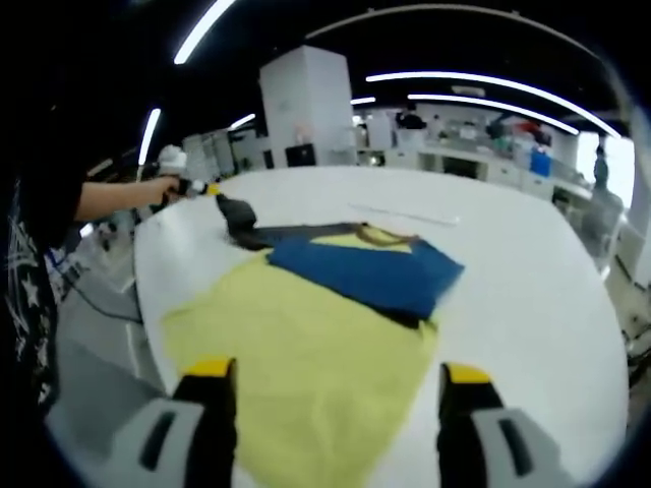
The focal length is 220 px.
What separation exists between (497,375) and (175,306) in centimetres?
48.5

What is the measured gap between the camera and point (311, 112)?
2270mm

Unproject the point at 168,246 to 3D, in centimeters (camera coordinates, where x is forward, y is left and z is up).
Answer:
(55.5, 55.5, 5.8)

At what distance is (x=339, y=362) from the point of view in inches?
8.08

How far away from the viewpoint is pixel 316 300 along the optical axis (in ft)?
0.948

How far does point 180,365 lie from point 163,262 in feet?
1.324

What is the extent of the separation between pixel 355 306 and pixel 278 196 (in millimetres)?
655

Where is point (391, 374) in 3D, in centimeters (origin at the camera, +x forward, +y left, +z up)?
(18.5, -5.6, -10.9)

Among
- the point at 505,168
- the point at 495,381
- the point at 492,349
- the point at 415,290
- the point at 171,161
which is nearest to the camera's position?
the point at 495,381

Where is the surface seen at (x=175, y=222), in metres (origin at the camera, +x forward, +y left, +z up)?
(0.803, 0.762, 0.200)

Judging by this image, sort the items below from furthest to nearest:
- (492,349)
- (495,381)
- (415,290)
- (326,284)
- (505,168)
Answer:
(505,168) > (326,284) > (415,290) > (492,349) > (495,381)

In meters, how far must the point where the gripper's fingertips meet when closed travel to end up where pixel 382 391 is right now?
0.084

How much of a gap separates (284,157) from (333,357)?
3.222 metres

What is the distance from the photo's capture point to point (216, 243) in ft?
1.648

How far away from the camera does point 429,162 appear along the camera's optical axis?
232.0cm

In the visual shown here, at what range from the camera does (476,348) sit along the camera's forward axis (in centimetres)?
18.7

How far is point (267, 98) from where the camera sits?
239.4 cm

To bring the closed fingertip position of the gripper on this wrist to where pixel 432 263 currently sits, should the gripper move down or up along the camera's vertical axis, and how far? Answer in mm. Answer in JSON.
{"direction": "up", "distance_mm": 55}

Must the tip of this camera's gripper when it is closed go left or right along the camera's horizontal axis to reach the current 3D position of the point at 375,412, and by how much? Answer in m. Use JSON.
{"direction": "right", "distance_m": 0.026}

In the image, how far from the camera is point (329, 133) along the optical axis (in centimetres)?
260.0

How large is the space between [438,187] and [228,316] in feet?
2.544

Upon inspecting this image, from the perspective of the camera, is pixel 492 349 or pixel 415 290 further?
pixel 415 290

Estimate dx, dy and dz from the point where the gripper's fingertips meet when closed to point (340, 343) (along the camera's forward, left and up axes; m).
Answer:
(0.099, 0.005, -0.033)

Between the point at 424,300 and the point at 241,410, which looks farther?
the point at 424,300

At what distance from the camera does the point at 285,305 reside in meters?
0.286

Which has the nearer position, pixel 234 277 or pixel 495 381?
pixel 495 381

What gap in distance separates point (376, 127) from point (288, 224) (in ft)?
7.342
